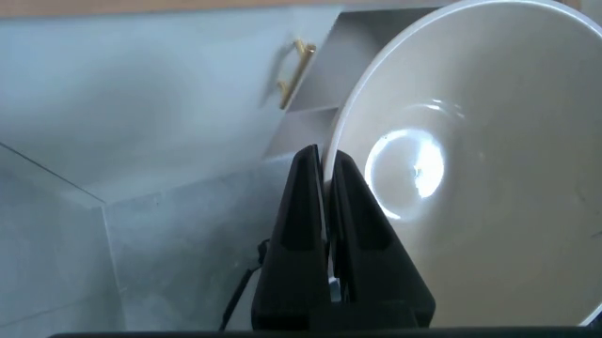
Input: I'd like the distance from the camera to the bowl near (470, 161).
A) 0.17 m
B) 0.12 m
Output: A)
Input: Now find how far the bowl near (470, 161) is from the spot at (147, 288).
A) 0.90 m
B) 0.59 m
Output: A)
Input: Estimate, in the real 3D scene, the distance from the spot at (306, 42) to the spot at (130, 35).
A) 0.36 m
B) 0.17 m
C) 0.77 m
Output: B)
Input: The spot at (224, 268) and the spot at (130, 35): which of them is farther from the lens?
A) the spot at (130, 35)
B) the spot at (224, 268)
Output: B)
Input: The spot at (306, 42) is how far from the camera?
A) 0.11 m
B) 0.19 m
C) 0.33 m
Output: C)
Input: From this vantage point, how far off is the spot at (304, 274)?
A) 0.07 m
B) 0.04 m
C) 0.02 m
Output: A)
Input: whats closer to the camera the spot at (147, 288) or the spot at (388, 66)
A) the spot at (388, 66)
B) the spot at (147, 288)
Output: A)
